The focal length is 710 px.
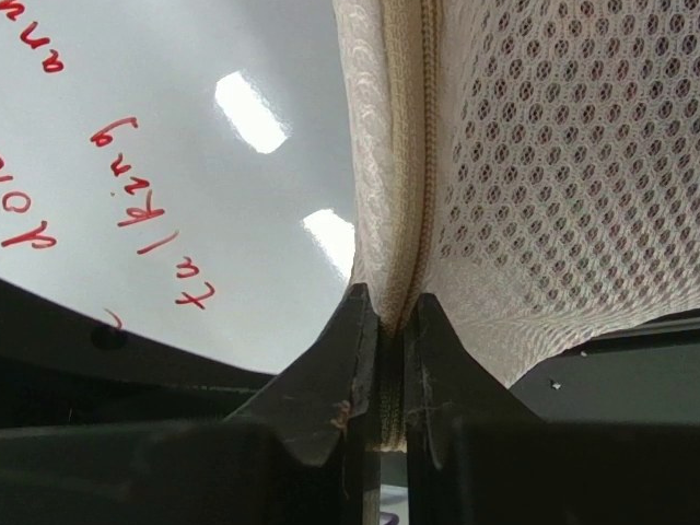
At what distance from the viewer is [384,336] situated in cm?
11.3

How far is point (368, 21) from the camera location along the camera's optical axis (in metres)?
0.109

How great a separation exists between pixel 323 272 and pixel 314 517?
0.312 metres

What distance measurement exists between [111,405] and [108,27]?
0.681 feet

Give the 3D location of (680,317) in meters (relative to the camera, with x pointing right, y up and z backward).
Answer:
(0.159, -0.026, -0.329)

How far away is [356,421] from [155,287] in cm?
32.1

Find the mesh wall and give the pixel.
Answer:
(695, 68)

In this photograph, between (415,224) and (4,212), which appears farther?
(4,212)

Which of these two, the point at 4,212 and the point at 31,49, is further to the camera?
the point at 4,212

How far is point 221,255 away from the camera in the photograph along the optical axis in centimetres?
36.8

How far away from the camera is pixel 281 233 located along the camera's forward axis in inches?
14.07

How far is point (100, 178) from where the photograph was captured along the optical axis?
36.3cm

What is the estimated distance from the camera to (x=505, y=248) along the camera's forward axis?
0.147 meters

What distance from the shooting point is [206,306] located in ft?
1.254

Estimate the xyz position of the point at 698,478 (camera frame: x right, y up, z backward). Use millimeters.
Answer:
(16, -10, -32)

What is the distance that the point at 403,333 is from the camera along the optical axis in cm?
11.4

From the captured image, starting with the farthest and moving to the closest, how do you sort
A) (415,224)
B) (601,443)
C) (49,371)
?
(49,371), (415,224), (601,443)

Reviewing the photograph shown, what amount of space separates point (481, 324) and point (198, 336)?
259 mm
